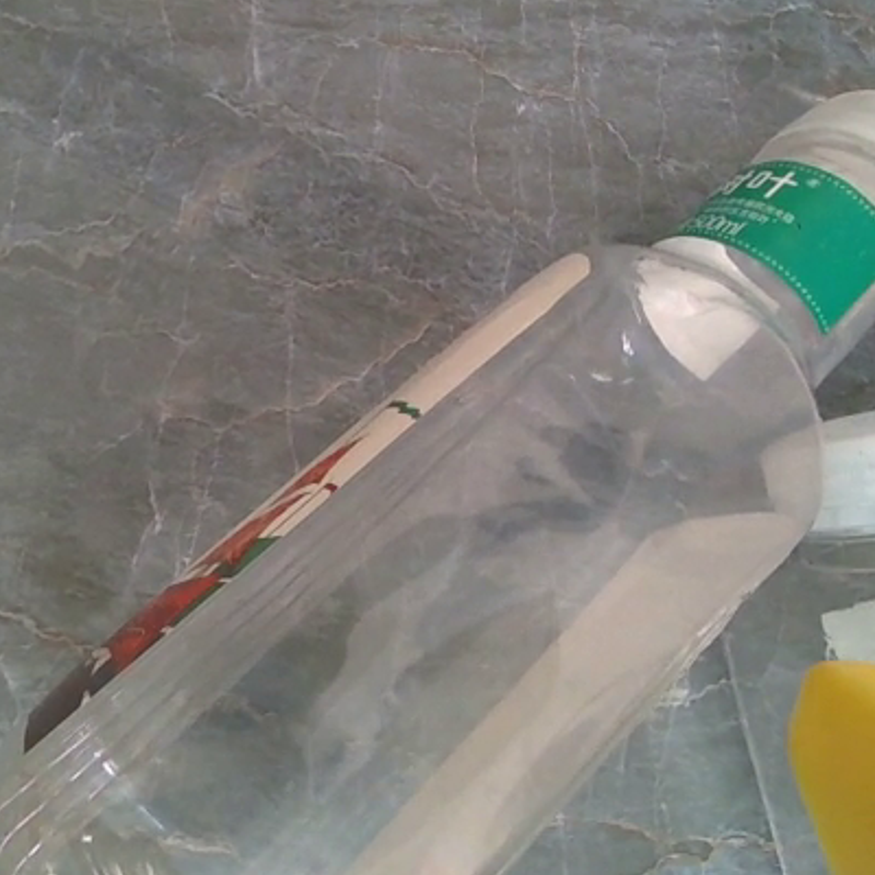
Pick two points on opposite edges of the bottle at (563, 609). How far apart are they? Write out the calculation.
Physical size ≈ 5.6 cm
Endpoints: (410, 427), (647, 709)
Size in the image = √((647 − 410)² + (709 − 427)²) = 368 px
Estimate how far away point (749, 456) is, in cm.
13.8
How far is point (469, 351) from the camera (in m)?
0.139
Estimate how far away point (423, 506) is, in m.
0.128
